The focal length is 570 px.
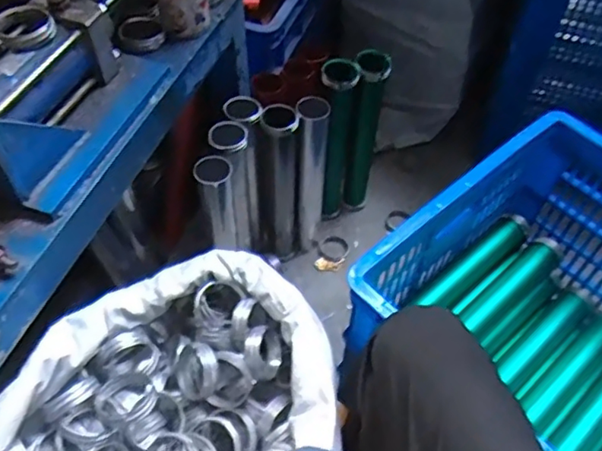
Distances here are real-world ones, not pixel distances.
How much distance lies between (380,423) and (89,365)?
12.01 inches

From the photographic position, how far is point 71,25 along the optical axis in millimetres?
602

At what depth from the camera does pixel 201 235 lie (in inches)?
36.13

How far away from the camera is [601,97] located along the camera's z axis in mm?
1083

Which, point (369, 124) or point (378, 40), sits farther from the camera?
point (378, 40)

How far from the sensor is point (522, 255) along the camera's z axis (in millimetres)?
942

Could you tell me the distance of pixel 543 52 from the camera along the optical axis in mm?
1048

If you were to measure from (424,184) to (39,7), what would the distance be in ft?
2.91

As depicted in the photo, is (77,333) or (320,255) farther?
(320,255)

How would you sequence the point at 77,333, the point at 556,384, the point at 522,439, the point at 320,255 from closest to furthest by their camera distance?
1. the point at 522,439
2. the point at 77,333
3. the point at 556,384
4. the point at 320,255

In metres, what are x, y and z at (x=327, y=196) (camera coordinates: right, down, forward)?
(0.051, -0.057, 1.100)

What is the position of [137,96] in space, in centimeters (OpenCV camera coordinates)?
(-19.0, -15.0, 66.4)

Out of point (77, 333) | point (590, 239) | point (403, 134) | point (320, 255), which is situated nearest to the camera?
point (77, 333)

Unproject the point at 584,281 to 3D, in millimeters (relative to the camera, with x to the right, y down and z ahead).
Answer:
(463, 91, 927)

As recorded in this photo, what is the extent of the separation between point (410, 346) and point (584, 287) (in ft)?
1.86

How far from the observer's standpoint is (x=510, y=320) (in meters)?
1.00

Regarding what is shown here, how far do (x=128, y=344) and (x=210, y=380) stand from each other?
0.318ft

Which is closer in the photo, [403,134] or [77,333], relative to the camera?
[77,333]

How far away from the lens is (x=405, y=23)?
3.723ft

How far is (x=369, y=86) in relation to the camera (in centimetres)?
94.7

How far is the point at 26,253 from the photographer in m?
0.54

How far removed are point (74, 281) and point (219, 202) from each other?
10.89 inches

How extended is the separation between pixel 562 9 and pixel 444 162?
425 mm
